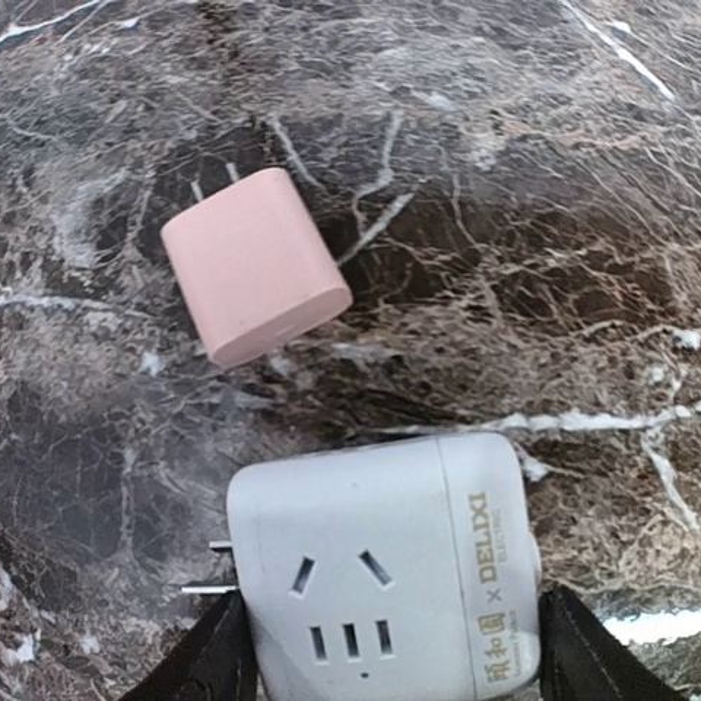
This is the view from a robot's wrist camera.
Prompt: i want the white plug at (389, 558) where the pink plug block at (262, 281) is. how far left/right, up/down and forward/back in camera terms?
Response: left 3.3 cm; up 5.6 cm; forward 4.0 cm

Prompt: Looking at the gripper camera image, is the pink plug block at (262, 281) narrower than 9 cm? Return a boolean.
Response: true

